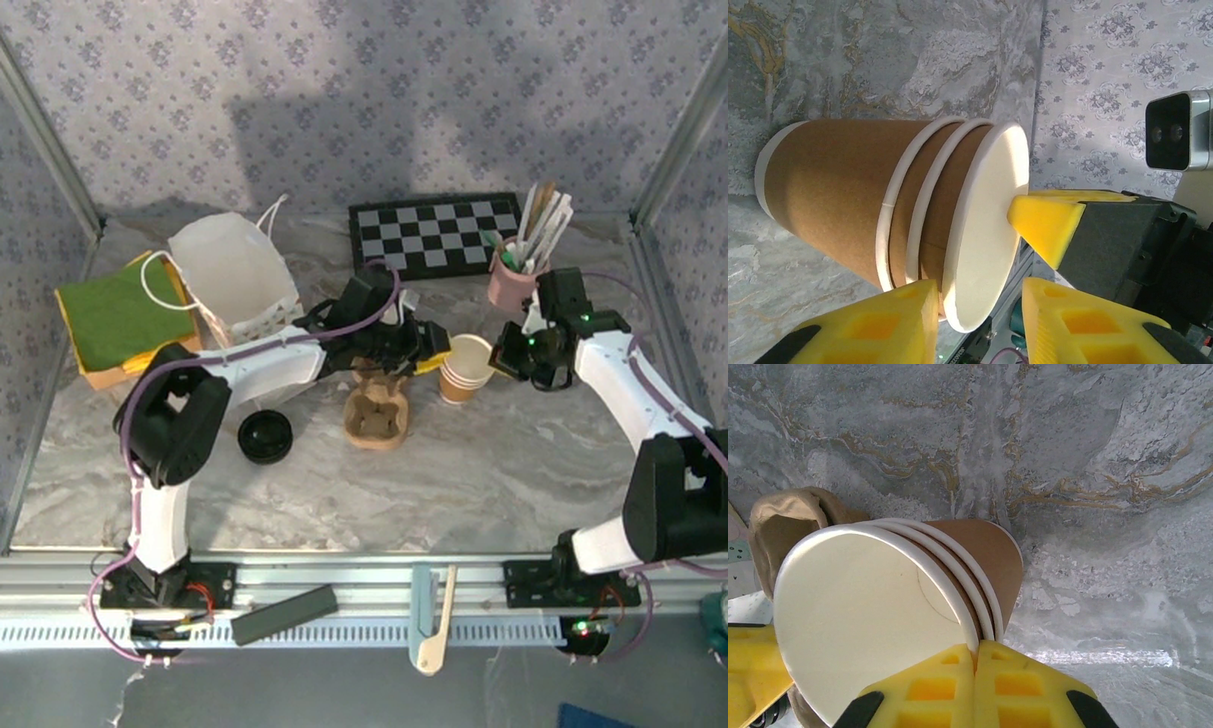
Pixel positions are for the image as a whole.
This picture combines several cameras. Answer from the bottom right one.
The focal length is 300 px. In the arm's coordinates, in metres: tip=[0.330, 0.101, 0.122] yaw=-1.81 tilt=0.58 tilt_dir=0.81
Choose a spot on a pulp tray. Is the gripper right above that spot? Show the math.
Pulp tray: at (780, 520)
Where the gripper would land: (1057, 576)
Offset right in the image ≈ -0.219 m
Offset up in the image ≈ 0.035 m
Image right, in the arm's axes = (cos(yaw), sin(yaw)) = (cos(-1.81), sin(-1.81)) = (-0.237, -0.972)
Image up, in the arm's axes = (-sin(yaw), cos(yaw)) = (0.972, -0.237)
Move = offset right × image right + offset up × image up = -0.219 × (-0.237, -0.972) + 0.035 × (0.972, -0.237) = (0.086, 0.205) m
Target = tip + move = (0.330, 0.101) + (0.086, 0.205) = (0.416, 0.306) m
Distance to move = √(0.086² + 0.205²) = 0.222 m
Lined up (within 0.02 m)? 0.222 ≥ 0.02, so no
